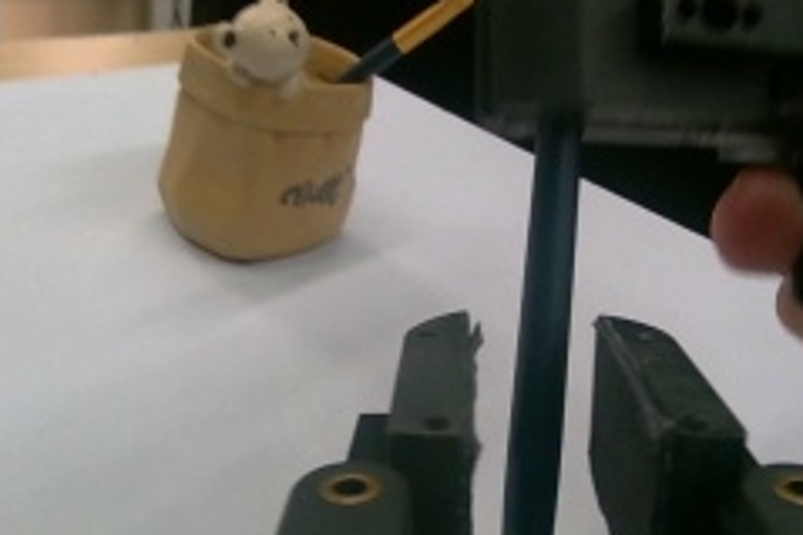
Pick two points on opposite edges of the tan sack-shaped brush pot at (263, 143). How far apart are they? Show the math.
Physical size: about 7.3 cm
Edges: (172, 129), (353, 164)
Apparent size = sqrt((353 - 172)^2 + (164 - 129)^2) = 184 px
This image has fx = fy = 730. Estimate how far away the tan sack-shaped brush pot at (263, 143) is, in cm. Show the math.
Distance from the camera = focal length * physical size / apparent size = 730 * 7.3 / 184 = 29.0 cm
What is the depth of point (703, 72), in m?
0.098
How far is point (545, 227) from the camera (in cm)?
9.4
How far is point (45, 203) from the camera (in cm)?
30.5
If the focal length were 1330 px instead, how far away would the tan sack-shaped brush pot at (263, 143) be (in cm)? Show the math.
Distance from the camera = focal length * physical size / apparent size = 1330 * 7.3 / 184 = 52.8 cm
